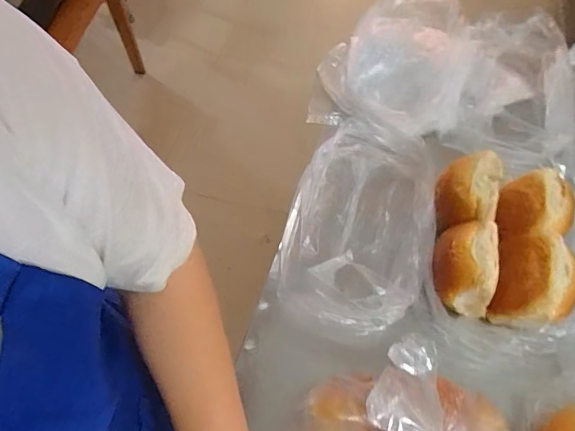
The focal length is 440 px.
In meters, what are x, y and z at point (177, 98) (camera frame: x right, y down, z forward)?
(-0.520, -0.552, 2.067)

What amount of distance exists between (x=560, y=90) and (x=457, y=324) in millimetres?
496

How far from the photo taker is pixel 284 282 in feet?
2.219

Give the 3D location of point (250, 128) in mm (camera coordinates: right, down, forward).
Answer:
(-165, -386, 1971)

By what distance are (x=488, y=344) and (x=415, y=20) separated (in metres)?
0.690

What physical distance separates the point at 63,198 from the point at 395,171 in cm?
62.2

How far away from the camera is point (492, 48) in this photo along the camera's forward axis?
3.087 ft

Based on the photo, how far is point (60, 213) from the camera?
24.1cm

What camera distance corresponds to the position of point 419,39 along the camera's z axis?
3.135 ft

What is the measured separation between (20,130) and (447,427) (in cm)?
42.1

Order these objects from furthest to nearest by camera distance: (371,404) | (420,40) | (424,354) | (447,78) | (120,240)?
(420,40) > (447,78) > (371,404) > (424,354) > (120,240)

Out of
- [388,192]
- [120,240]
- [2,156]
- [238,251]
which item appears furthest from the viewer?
[238,251]

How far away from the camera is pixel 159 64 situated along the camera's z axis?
2.120 metres

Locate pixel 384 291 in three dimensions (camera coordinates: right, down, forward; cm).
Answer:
(12.2, 9.7, 57.5)

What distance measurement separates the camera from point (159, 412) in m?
0.415

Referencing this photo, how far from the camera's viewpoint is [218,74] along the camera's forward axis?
6.924 ft

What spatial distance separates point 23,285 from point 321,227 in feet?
1.844

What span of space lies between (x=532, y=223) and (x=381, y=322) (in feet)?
0.808

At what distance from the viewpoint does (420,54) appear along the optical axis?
93.4 cm

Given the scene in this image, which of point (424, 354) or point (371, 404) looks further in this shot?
point (371, 404)

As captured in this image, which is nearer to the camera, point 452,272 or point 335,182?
point 452,272

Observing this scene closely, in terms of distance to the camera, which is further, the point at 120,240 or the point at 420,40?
the point at 420,40

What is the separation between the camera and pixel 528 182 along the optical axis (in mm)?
677
